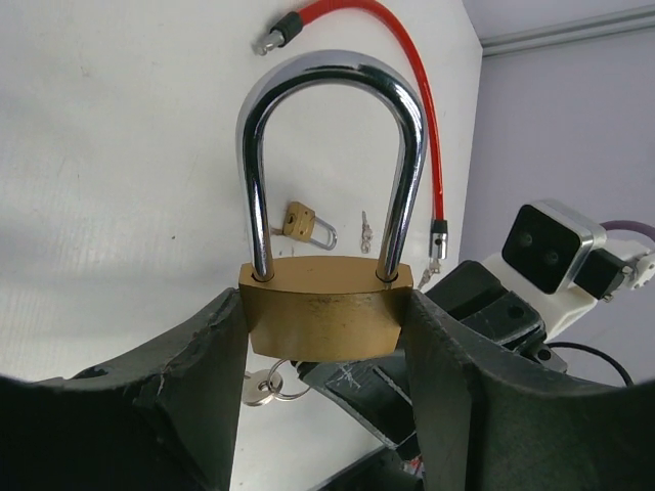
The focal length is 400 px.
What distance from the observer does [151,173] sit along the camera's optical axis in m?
0.241

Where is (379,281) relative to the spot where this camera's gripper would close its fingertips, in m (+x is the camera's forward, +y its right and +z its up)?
(-0.018, 0.017, 0.008)

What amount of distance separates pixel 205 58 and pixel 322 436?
36.6 centimetres

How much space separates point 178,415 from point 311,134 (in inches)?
12.58

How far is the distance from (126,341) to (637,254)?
29.3 cm

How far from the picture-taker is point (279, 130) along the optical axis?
0.329m

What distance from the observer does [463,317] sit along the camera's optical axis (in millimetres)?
209

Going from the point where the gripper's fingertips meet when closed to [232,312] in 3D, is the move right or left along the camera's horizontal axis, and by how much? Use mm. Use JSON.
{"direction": "left", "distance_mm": 28}

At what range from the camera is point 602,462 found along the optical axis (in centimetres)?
4.3

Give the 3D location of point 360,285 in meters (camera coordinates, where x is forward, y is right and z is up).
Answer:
(0.128, 0.010, -0.012)

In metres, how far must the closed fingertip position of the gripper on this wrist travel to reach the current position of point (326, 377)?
0.044

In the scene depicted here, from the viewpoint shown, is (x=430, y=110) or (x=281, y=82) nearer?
(x=281, y=82)

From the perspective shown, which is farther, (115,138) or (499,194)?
(499,194)

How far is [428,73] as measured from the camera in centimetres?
57.3

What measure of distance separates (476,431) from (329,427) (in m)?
0.391

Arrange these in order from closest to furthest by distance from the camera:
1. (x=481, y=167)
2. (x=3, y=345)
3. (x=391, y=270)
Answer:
(x=391, y=270)
(x=3, y=345)
(x=481, y=167)

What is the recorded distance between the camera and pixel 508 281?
0.239 m

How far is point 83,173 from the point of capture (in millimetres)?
209

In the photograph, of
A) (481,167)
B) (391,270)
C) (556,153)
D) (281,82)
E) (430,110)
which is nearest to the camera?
(281,82)

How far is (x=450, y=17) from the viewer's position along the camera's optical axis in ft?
2.067

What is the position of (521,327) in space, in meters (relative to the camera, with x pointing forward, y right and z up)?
(0.196, 0.095, -0.039)

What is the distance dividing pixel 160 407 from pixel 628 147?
83.1 cm

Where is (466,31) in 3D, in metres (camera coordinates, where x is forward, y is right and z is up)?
(0.701, 0.244, 0.386)

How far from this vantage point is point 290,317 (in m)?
0.127

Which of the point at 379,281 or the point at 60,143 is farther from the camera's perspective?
the point at 60,143

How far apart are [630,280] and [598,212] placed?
1.828 feet

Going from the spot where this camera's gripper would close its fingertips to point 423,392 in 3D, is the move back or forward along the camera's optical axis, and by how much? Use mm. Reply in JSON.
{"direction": "back", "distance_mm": 37}
